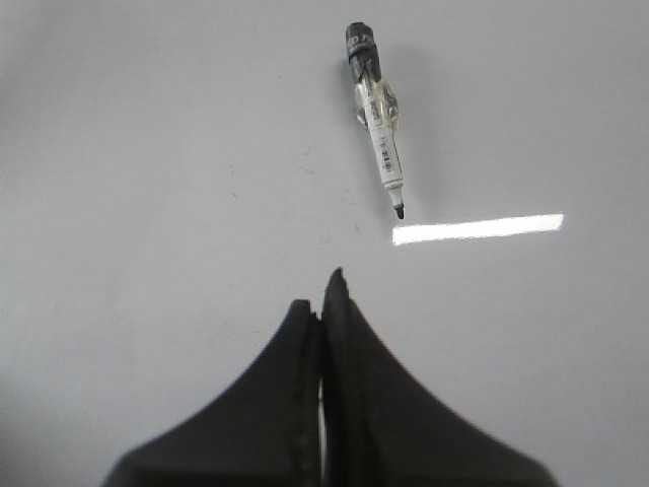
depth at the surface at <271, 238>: 35.6cm
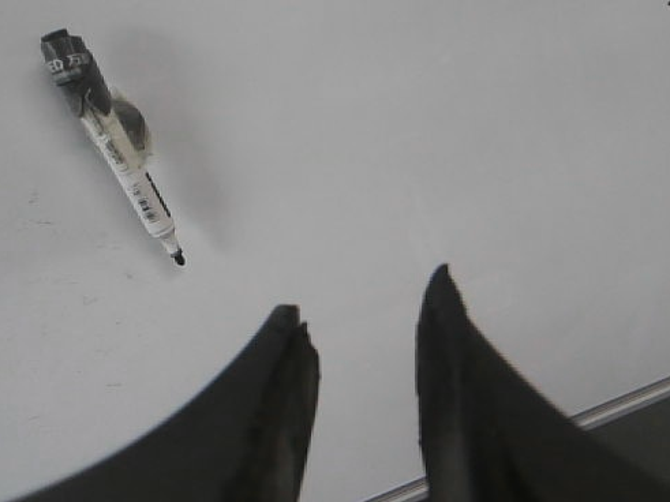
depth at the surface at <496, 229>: 44.2cm
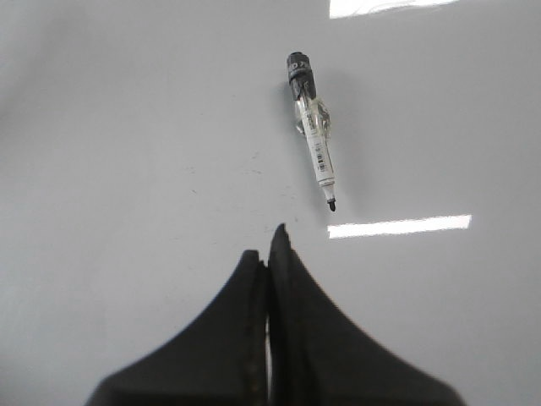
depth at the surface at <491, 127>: 35.5cm
